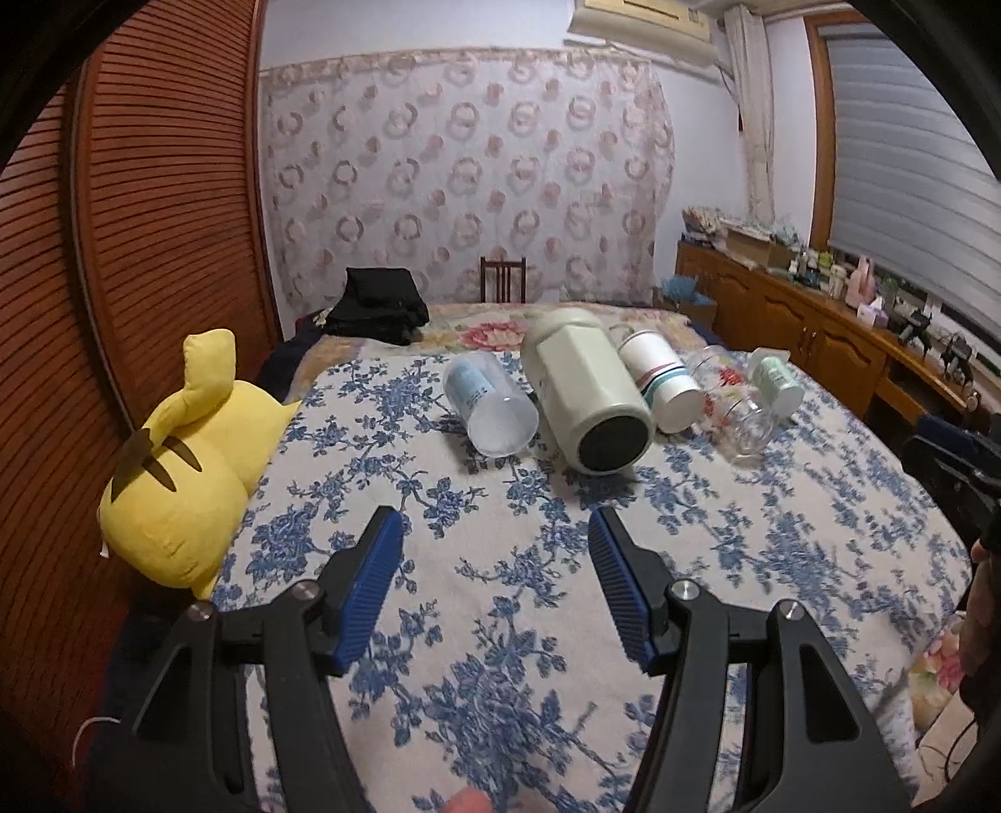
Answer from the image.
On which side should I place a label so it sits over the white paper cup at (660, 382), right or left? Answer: right
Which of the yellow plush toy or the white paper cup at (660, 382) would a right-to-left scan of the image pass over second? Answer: the yellow plush toy
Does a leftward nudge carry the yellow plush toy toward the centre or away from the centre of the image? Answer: away from the centre
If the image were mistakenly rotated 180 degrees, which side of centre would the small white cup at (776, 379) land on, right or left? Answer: left
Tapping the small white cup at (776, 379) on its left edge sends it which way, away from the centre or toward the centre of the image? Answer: away from the centre
